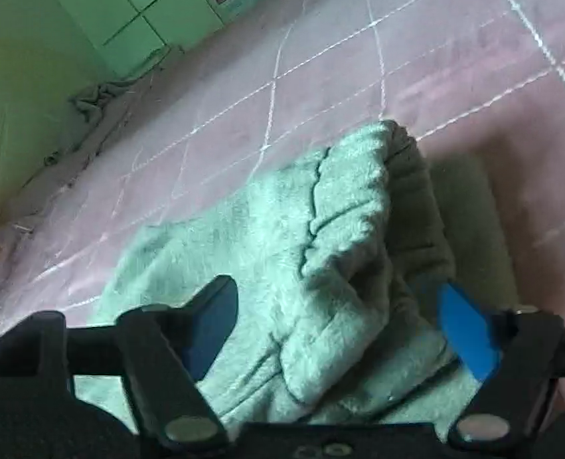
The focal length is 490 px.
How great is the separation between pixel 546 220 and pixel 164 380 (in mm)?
184

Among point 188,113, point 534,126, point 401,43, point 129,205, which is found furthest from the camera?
point 188,113

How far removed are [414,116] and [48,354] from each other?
31.5 cm

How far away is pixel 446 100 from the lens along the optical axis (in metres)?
0.33

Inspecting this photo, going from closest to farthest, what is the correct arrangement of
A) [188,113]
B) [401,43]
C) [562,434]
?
[562,434] < [401,43] < [188,113]

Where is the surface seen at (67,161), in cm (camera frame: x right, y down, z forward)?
(-55.4, -16.0, 117.2)

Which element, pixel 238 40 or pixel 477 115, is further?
pixel 238 40

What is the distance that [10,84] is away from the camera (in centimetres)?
142.8

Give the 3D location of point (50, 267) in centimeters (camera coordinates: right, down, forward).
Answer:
(-35.8, 6.5, 70.2)

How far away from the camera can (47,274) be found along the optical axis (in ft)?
2.26

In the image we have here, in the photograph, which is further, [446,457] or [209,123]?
[209,123]

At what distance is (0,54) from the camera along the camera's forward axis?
56.11 inches

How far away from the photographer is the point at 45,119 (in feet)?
4.96

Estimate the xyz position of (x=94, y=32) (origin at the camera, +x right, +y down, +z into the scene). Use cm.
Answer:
(-82.7, -80.8, 188.7)

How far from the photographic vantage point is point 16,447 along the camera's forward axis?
0.174 ft

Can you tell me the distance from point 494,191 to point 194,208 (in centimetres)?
32.4

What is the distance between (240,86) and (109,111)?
31.41 inches

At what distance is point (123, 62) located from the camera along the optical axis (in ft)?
6.46

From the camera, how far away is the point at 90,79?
1.82 meters

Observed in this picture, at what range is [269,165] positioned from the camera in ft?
1.48

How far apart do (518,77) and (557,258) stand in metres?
0.16

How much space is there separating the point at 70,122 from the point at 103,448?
144.3 centimetres

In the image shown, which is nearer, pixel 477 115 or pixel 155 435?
pixel 155 435
